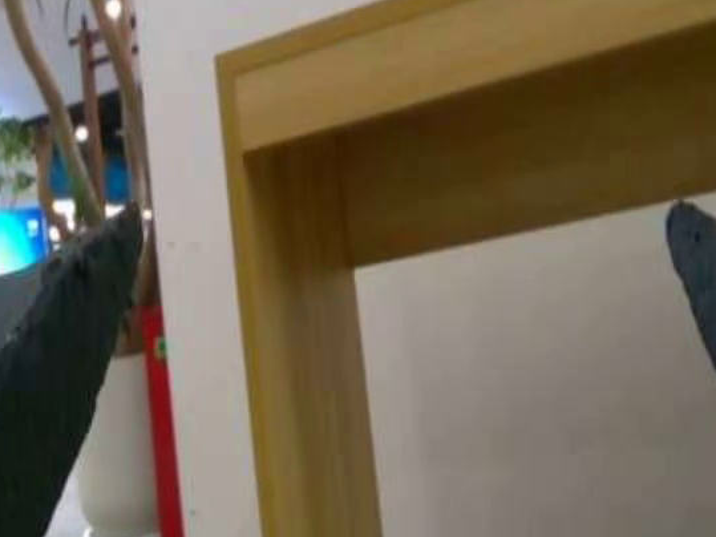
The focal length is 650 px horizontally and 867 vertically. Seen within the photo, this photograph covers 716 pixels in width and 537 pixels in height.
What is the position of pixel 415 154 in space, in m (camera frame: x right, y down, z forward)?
(0.090, -0.135, 1.006)

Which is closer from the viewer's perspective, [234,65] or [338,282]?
[234,65]

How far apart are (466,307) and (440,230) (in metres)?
0.291

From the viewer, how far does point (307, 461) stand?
0.844m

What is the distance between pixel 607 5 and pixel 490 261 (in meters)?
0.654

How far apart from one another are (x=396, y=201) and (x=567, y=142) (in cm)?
27.3

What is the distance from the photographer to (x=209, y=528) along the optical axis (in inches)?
57.14

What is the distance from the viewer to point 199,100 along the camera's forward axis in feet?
4.751

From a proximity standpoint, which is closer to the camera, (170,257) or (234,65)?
(234,65)

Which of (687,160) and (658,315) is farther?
(658,315)

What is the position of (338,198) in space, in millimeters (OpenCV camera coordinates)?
(-33, -88, 1064)

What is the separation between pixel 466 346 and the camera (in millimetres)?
1291

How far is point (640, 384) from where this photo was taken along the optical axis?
118.8 cm

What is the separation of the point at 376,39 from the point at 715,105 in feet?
1.607

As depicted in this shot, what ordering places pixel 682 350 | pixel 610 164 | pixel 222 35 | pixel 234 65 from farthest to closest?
pixel 222 35
pixel 682 350
pixel 610 164
pixel 234 65

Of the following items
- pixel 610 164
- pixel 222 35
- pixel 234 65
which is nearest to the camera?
pixel 234 65

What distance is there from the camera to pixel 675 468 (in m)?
1.166

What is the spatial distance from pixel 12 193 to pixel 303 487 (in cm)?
682.0

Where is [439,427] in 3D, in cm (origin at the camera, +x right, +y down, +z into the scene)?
(16.3, 23.8, 130.6)

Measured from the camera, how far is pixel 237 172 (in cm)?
75.8

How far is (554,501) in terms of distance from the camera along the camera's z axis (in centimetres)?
123.2

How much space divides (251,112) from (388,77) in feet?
0.560

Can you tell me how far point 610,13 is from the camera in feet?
2.118
